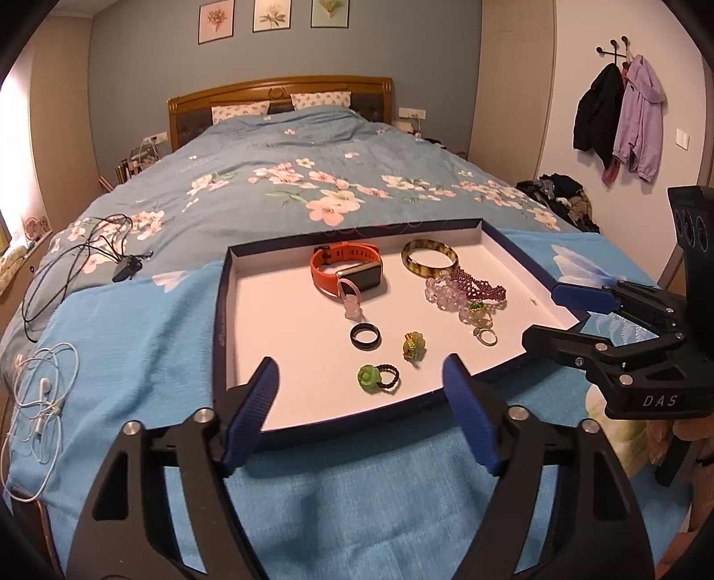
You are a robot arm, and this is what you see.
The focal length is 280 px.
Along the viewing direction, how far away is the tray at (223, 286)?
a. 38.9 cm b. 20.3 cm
b. 20.3 cm

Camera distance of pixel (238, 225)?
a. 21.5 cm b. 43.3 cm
b. 43.3 cm

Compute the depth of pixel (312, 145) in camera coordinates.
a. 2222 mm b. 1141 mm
b. 1141 mm

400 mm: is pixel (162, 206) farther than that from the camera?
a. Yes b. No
a. Yes

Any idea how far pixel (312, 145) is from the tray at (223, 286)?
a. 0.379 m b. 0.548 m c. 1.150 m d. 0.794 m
c. 1.150 m

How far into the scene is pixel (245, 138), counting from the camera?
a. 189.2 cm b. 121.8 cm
b. 121.8 cm

